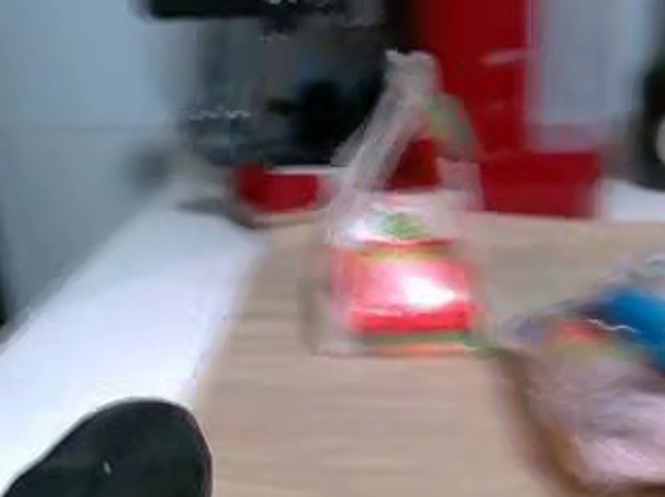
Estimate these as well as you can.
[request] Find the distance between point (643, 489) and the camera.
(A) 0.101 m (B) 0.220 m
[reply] (B)
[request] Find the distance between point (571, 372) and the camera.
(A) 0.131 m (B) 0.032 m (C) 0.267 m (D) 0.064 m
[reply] (C)
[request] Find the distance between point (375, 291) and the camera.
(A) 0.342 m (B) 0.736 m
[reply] (A)
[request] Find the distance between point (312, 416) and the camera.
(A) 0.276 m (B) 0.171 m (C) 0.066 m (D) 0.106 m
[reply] (A)
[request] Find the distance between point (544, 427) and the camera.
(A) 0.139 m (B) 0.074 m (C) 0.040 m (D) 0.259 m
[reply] (D)
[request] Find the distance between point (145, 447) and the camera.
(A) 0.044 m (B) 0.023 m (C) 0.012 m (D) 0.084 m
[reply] (D)
